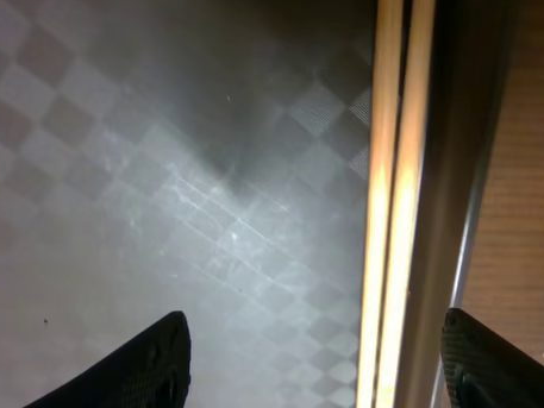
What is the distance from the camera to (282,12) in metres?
0.099

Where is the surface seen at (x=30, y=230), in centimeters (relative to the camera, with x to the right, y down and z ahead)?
(-7.9, 0.9, 13.4)

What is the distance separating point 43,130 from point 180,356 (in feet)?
0.252

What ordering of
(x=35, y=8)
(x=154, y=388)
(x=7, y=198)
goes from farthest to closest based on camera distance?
(x=7, y=198)
(x=35, y=8)
(x=154, y=388)

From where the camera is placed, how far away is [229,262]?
138mm

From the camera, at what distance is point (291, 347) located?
0.158 metres

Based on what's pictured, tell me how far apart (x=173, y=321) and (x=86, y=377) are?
2.4cm

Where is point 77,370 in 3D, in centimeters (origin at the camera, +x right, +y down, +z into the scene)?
(-8.0, 6.9, 16.7)

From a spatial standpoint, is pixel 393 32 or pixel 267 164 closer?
pixel 393 32

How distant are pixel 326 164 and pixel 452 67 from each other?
0.150ft

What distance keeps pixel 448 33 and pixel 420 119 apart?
2.4cm

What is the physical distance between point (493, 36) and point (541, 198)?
59mm

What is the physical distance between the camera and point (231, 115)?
11.3cm

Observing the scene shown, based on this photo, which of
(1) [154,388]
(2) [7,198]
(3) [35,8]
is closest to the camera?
(1) [154,388]

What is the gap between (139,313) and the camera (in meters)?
0.151

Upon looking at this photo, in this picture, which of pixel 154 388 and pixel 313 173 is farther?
pixel 313 173

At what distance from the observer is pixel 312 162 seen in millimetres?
119

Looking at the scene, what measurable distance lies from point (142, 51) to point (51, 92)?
0.095ft

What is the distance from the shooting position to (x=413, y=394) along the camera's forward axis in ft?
0.546

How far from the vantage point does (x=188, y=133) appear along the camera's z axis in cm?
11.6

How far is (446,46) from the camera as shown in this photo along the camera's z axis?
0.332ft

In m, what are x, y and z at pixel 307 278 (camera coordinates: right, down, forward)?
(0.013, 0.027, 0.141)

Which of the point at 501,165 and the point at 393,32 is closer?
the point at 393,32
